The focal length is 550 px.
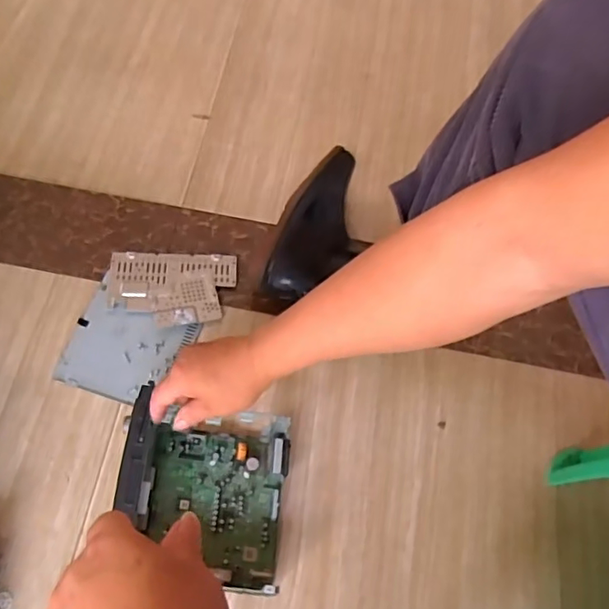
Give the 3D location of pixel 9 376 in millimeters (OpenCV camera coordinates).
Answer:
(-391, 95, 691)

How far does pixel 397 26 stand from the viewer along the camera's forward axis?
3.739ft

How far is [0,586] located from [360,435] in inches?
18.21

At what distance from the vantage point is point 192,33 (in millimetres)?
1065

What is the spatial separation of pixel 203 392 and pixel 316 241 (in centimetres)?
33.0

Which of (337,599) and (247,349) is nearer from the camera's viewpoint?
(247,349)

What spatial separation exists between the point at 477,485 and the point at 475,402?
0.352ft

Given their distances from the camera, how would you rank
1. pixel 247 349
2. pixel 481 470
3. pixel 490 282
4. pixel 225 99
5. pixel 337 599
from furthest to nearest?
pixel 225 99, pixel 481 470, pixel 337 599, pixel 247 349, pixel 490 282

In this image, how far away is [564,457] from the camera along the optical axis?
71.0 centimetres

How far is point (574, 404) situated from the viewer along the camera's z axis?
2.507 feet

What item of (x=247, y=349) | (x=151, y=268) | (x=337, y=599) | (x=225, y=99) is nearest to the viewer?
(x=247, y=349)

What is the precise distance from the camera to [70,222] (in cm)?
82.1

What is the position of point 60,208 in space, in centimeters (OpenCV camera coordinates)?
(-37.4, -14.5, 83.0)

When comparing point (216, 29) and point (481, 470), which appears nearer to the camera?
point (481, 470)

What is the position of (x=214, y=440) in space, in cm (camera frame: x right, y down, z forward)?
(-11.1, 16.7, 65.3)

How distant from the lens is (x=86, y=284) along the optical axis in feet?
2.516

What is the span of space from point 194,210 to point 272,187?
129mm

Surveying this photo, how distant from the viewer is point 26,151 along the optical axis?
2.887 ft

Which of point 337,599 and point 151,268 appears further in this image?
point 151,268

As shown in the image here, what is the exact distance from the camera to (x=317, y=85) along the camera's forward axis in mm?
1029

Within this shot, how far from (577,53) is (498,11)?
3.113 feet

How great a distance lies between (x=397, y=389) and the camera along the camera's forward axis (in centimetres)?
73.4

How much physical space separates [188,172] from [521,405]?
1.920ft
